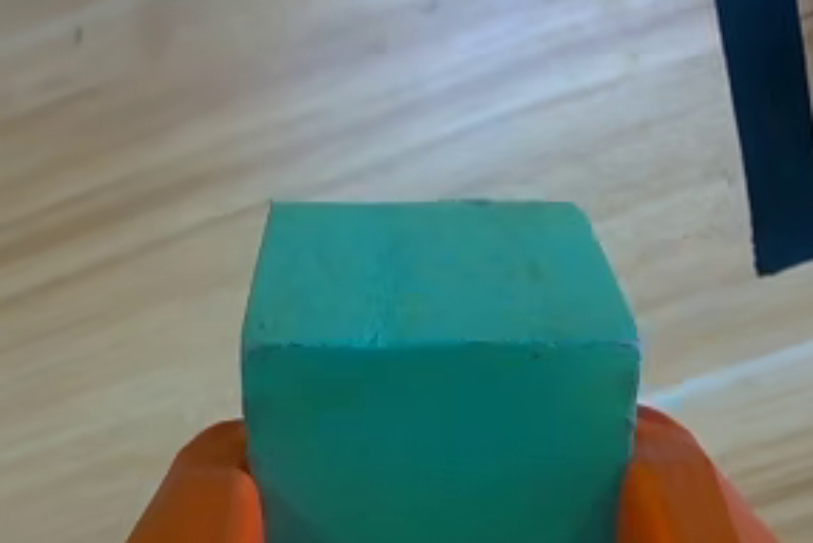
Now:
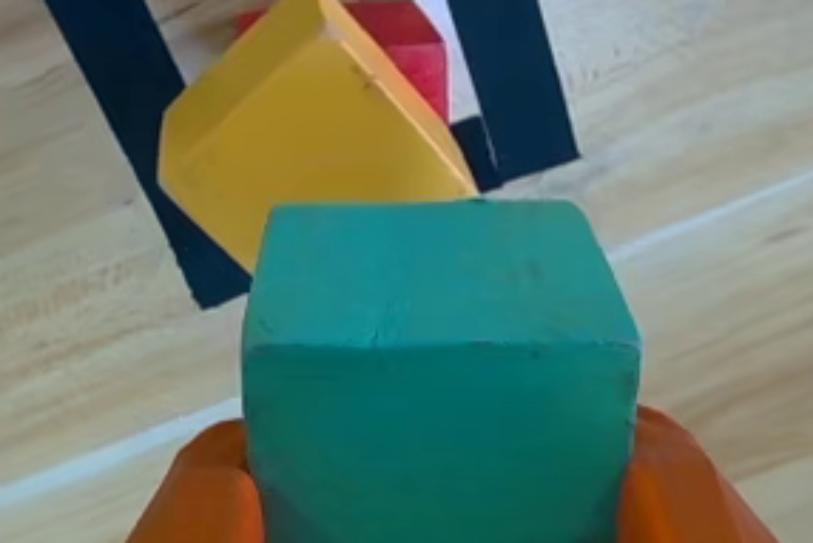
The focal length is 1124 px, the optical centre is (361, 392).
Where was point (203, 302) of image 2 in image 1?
[762, 269]
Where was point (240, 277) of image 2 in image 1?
[800, 249]
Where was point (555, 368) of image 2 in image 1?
moved
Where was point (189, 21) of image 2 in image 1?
out of view
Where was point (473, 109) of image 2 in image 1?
out of view
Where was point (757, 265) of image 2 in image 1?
out of view
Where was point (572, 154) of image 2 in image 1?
out of view
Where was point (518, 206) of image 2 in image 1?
on the gripper
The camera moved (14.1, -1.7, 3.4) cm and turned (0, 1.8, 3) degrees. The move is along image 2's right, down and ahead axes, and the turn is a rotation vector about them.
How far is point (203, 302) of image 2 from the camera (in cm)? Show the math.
Match in image 1: (762, 269)
Lens distortion: small
Without the rotation = (762, 269) rotated by (0, -1.8, -3) degrees = (716, 251)
Shift in x = 716 − 203 = 513 px
Pixels from centre = 716 − 361 = 355 px
Depth = (focal length × move right − pixels from centre × move ahead) ÷ shift = (1124 × 14.1 − 355 × 3.4) ÷ 513 = (15848.4 − 1207) ÷ 513 = 14641.4 ÷ 513 = 28.5 cm
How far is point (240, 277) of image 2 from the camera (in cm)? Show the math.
Match in image 1: (800, 249)
Lens distortion: small
Without the rotation = (800, 249) rotated by (0, -1.8, -3) degrees = (752, 229)
Shift in x = 752 − 240 = 512 px
Pixels from centre = 752 − 361 = 391 px
Depth = (focal length × move right − pixels from centre × move ahead) ÷ shift = (1124 × 14.1 − 391 × 3.4) ÷ 512 = (15848.4 − 1329.4) ÷ 512 = 14519 ÷ 512 = 28.4 cm
